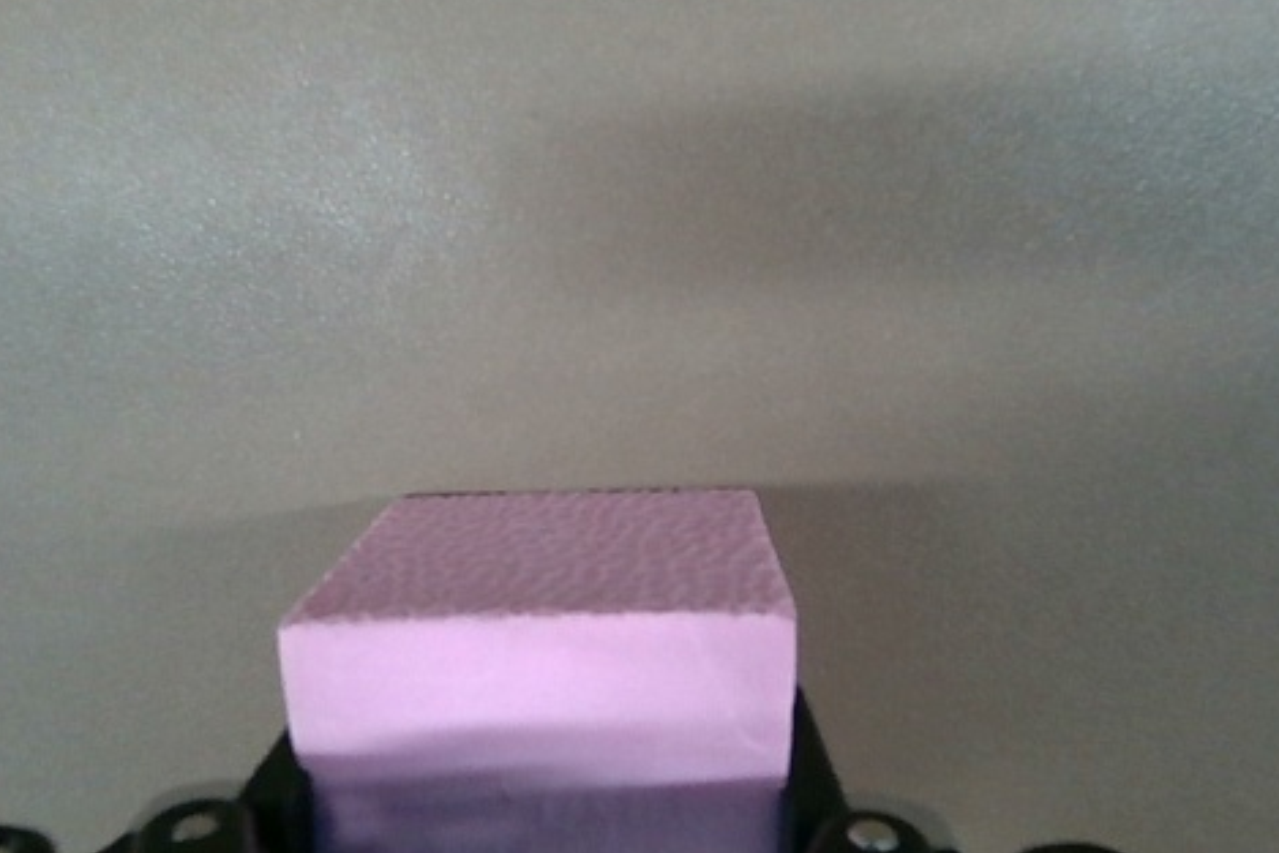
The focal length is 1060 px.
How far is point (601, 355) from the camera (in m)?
0.17
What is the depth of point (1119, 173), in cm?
16.7
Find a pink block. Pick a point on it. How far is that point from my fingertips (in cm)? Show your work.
Where the fingertips would meet: at (561, 762), depth ~ 16.4 cm
Pink block: at (544, 679), depth ~ 12.3 cm
Ahead = object depth - fingertip depth = 12.3 - 16.4 = -4.1 cm
Right of the fingertips ~ 0.1 cm
Down from the fingertips ~ -2.5 cm
Distance = sqrt(ahead**2 + right**2 + down**2) = sqrt((-4.1)**2 + 0.1**2 + (-2.5)**2) = 4.8 cm
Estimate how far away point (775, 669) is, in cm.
12.2
